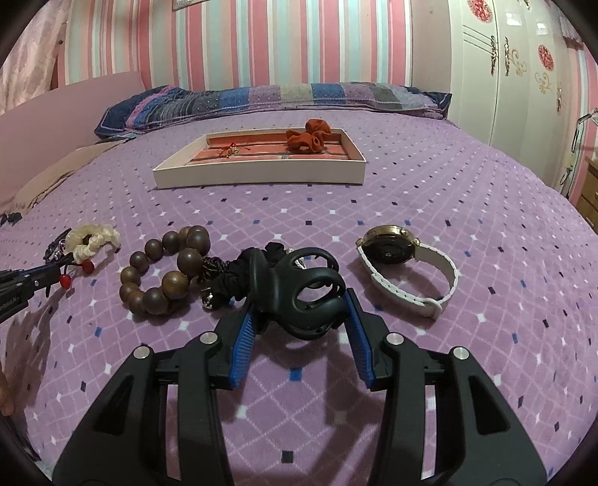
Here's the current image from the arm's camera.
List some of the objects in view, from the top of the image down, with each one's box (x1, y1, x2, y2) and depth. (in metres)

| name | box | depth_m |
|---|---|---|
| blue patchwork blanket | [95, 82, 451, 139] | 1.081 |
| orange scrunchie | [286, 119, 332, 154] | 0.428 |
| white shallow box | [152, 128, 367, 189] | 0.313 |
| white strap watch | [356, 225, 458, 320] | 0.166 |
| brown wooden bead bracelet | [119, 225, 211, 316] | 0.162 |
| black scrunchie | [203, 242, 286, 310] | 0.125 |

